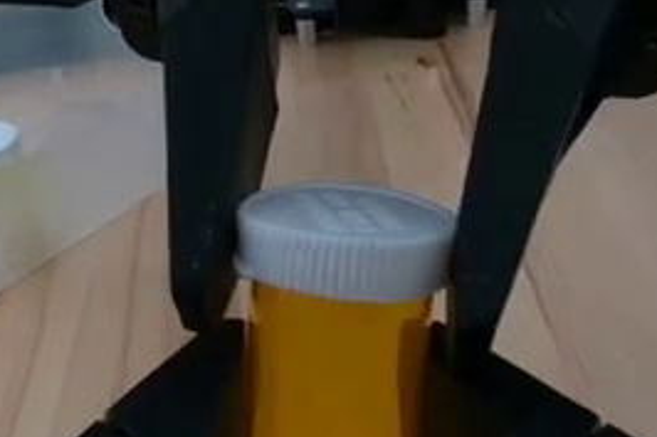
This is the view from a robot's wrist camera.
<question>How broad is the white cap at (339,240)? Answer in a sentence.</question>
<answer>The white cap at (339,240) is roughly 2.4 cm across.</answer>
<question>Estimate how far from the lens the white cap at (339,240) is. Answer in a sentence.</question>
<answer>As far as I can tell, the white cap at (339,240) is 8.8 cm from the camera.</answer>
